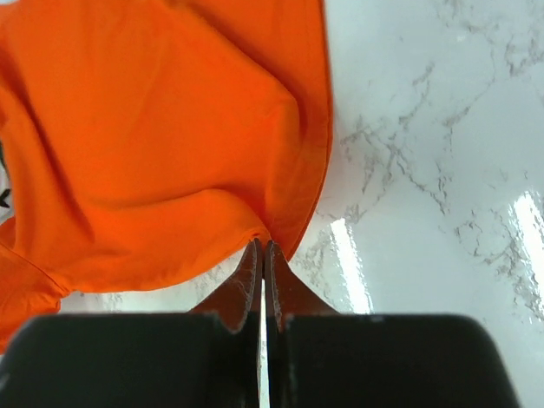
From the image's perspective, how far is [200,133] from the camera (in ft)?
1.03

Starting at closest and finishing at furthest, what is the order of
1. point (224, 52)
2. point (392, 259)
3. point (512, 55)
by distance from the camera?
point (512, 55) < point (392, 259) < point (224, 52)

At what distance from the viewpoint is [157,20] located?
12.97 inches

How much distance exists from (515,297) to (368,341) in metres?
0.21

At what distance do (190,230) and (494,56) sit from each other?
27.0cm

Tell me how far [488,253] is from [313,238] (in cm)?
11.4

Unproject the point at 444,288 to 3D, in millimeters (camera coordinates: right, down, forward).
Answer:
(110, 54, 215)

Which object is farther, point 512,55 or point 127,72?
point 127,72

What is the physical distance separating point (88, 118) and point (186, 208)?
0.20 m

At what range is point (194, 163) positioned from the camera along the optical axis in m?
0.32

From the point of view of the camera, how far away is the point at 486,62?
19.3cm

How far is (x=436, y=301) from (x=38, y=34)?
56.3 centimetres

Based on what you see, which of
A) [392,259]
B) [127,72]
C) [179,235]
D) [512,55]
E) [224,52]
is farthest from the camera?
[127,72]

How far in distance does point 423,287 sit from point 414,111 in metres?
0.11

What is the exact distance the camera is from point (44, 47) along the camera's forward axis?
0.45m

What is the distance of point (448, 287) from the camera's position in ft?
0.70

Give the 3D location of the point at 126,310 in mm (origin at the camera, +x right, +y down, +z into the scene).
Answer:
(-175, 128, 404)

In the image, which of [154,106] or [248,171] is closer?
[248,171]

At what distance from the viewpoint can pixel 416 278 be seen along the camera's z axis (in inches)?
8.81

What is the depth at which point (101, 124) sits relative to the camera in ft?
1.30

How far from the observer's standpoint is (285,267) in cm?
11.1

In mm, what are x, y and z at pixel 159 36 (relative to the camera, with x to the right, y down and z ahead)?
(-112, -166, 333)

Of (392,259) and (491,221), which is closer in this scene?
(491,221)
